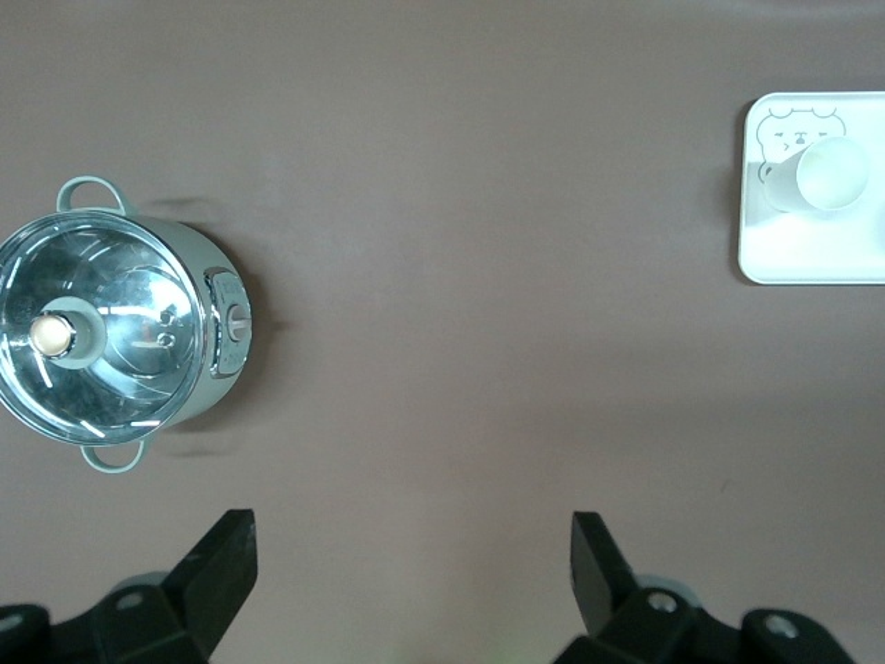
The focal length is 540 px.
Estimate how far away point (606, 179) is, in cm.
64.1
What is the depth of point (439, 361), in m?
0.670
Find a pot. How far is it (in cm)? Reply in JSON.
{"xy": [127, 311], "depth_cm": 61.1}
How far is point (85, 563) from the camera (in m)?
0.710
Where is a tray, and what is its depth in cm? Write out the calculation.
Location: (784, 248)
Endpoints: (811, 93), (811, 282)
Apparent span = 282 - 93 = 189 px
Actual span ≈ 22.0 cm
Distance = focal length · actual span / apparent span = 540 · 22.0 / 189 = 62.9 cm
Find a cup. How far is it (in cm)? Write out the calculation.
Location: (824, 176)
Endpoints: (817, 141), (817, 210)
Apparent span = 210 - 141 = 69 px
Actual span ≈ 7.2 cm
Distance = focal length · actual span / apparent span = 540 · 7.2 / 69 = 56.3 cm
